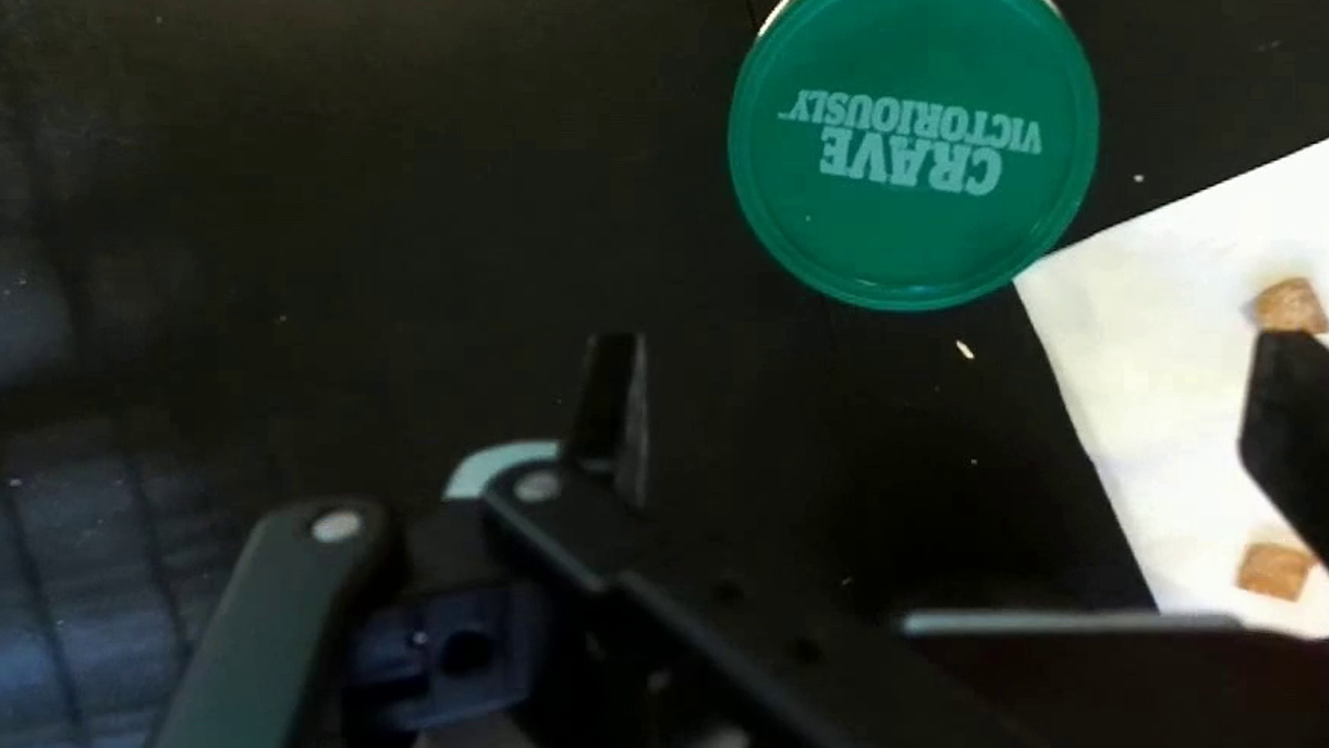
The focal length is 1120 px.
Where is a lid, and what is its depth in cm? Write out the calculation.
Location: (912, 127)
Edge pixels: (751, 46), (1079, 210)
Apparent size = sqrt((1079 - 751)**2 + (210 - 46)**2) = 367 px
Real size ~ 8.9 cm
Distance = focal length * real size / apparent size = 1120 * 8.9 / 367 = 27.2 cm
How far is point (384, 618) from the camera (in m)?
0.101
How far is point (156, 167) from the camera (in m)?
0.374
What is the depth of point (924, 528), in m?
0.388
